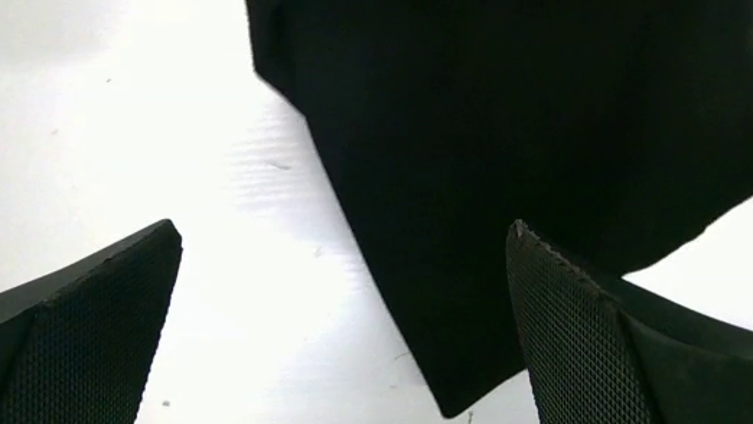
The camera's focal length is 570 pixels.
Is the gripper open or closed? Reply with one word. Open
Distance from the jaw tips to the spot located at [521, 59] along the approach axis in cm? Just the number. 13.0
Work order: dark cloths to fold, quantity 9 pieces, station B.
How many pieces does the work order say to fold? 9 pieces
If the gripper were to line up with the spot located at [521, 59], would it shift left or right? right
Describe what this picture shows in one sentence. A piece of dark cloth lies on a white surface with a few small specks, between two dark, textured gripper fingers.
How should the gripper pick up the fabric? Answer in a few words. Pinch an edge and lift gently
